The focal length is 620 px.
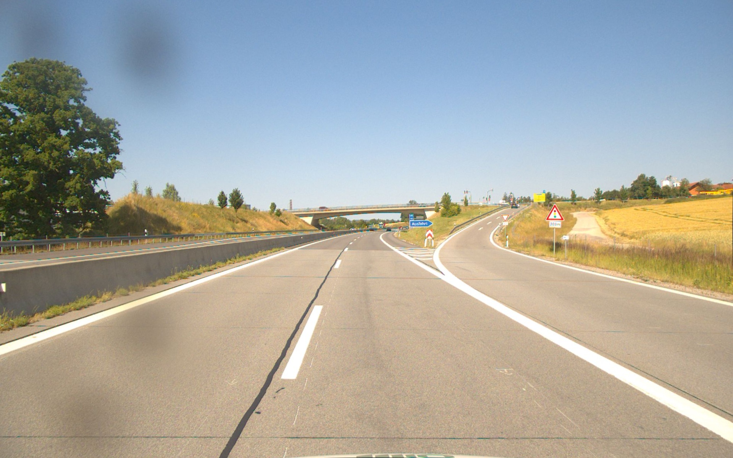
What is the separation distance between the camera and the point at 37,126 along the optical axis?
5687 centimetres

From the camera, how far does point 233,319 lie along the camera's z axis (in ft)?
33.4

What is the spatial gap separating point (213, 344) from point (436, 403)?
373 centimetres

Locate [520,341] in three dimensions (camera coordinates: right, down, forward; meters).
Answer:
(2.05, 1.53, 8.55)

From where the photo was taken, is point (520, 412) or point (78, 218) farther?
point (78, 218)

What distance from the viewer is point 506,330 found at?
9.37 metres

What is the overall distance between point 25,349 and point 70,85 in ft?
199

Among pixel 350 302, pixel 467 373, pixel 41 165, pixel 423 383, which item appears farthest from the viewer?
pixel 41 165

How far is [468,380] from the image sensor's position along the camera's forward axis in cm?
633

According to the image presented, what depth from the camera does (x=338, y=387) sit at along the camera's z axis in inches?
232

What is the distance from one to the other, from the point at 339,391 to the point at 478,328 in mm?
4224

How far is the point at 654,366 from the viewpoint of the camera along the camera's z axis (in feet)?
23.2

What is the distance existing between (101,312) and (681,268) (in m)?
19.1

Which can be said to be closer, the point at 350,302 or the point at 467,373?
the point at 467,373

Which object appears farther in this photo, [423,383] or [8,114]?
[8,114]

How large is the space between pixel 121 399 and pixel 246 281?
11.9 meters

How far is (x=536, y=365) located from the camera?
702cm

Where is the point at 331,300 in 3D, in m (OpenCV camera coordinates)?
(-0.87, 1.52, 13.12)

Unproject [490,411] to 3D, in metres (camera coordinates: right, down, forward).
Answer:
(1.01, 1.52, 5.27)

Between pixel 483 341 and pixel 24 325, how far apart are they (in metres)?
6.83

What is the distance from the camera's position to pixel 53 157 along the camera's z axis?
58.7 meters

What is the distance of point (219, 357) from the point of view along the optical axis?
7.27 m

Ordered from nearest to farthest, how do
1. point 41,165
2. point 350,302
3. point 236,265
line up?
point 350,302 < point 236,265 < point 41,165
